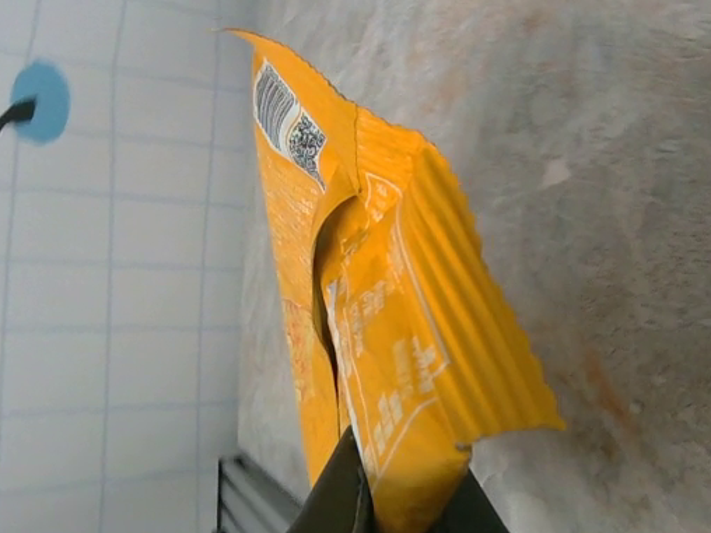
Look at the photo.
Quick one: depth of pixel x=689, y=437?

0.127 metres.

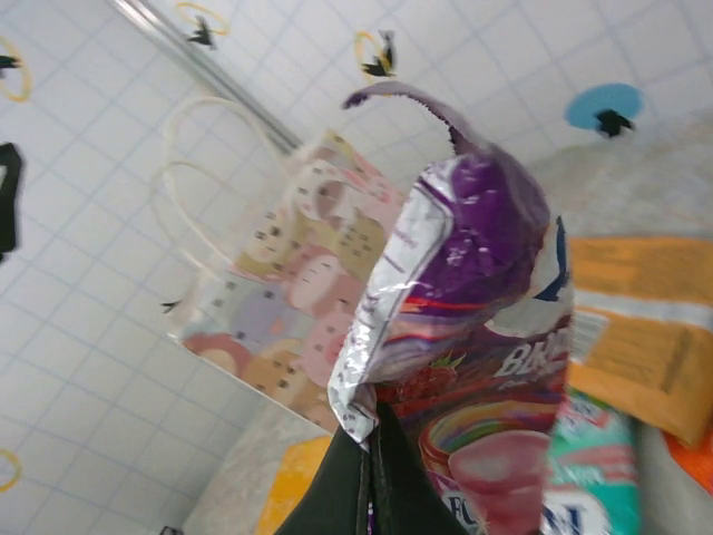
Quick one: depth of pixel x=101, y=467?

0.732 metres.

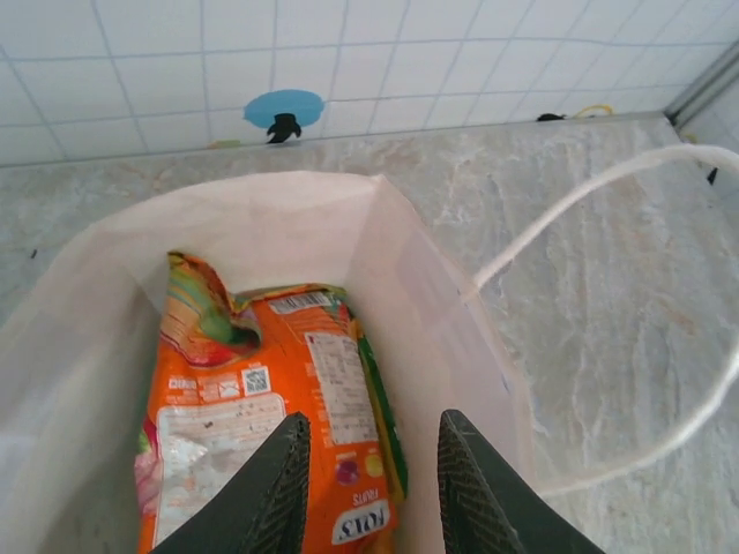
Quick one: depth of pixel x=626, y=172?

0.614 metres.

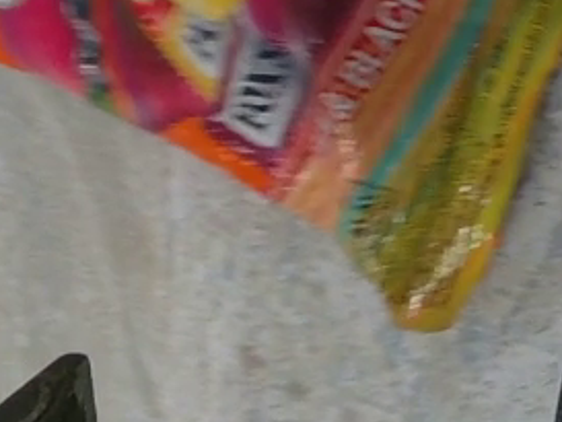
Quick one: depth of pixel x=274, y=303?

0.180 metres.

